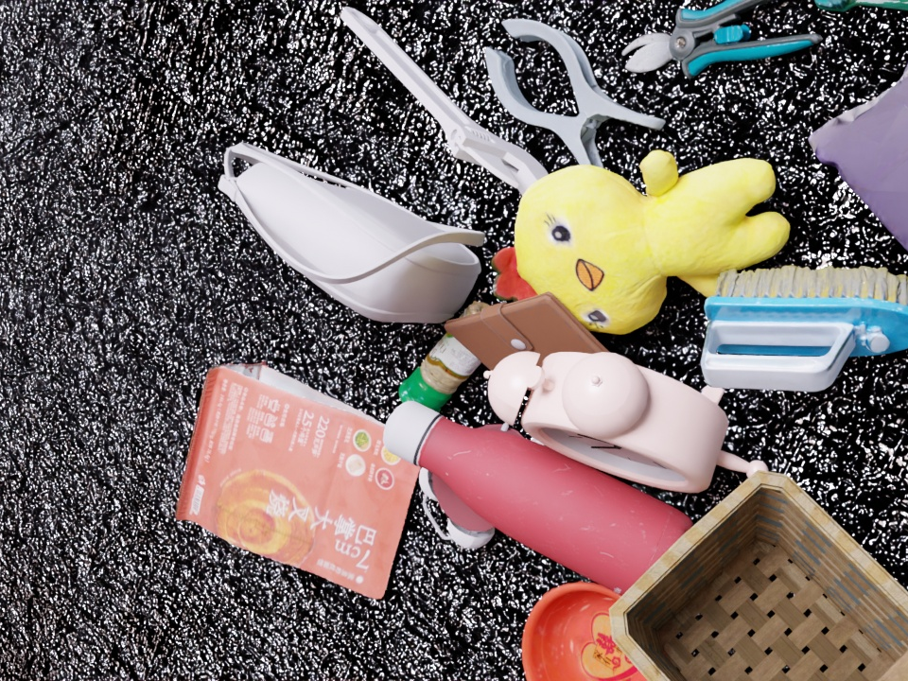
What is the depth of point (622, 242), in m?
0.565
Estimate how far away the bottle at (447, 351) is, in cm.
73.5
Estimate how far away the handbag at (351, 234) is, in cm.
68.3
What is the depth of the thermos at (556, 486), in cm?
64.4
